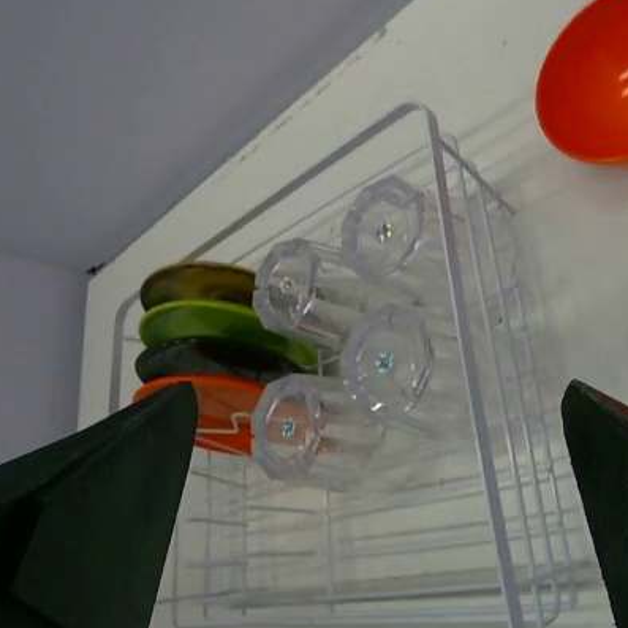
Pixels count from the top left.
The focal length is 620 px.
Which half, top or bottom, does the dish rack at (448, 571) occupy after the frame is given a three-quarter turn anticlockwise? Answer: Bottom.
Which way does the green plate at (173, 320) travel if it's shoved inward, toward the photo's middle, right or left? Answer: Right.
